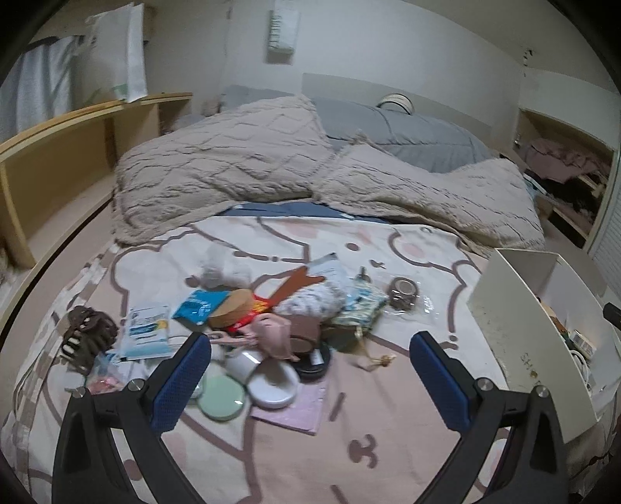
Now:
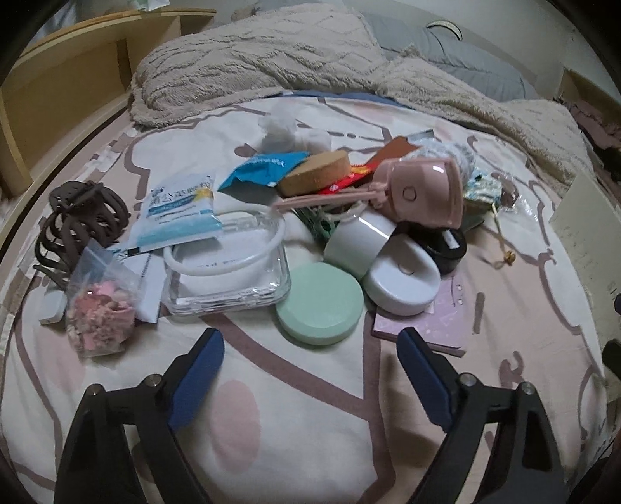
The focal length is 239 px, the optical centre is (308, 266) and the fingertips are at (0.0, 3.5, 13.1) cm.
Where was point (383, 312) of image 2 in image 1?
[259, 406]
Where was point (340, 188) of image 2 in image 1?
[241, 326]
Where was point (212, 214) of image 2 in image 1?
[167, 341]
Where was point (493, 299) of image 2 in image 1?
[355, 397]
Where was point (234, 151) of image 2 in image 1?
[185, 282]
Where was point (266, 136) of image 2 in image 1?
[204, 274]
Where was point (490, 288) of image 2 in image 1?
[353, 389]
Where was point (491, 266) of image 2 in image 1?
[363, 369]
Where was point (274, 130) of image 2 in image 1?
[208, 271]
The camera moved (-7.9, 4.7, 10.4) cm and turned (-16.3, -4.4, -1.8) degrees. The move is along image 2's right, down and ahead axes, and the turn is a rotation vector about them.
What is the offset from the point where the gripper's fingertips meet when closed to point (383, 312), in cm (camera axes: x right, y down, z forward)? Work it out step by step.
Same point in image 1: (259, 406)
Lens distortion: too large to triangulate
Estimated depth ≈ 13.3 cm
Right of the camera ≈ 4.4 cm
Down from the camera ≈ 2.7 cm
Offset = (right, down, depth) - fingertips = (4.4, 2.7, 13.3) - (0.0, 3.5, 13.1) = (4.4, -0.8, 0.2) cm
Is that point where the fingertips would close? maybe
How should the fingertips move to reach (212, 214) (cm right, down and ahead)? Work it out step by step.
Same point in image 1: (167, 341)
Lens distortion: too large to triangulate
Estimated depth ≈ 14.5 cm
Right of the camera ≈ -6.2 cm
Down from the camera ≈ -3.4 cm
Offset = (right, down, depth) - fingertips = (-6.2, -3.4, 14.5) - (0.0, 3.5, 13.1) = (-6.2, -6.9, 1.4) cm
Is that point where the fingertips would close? no
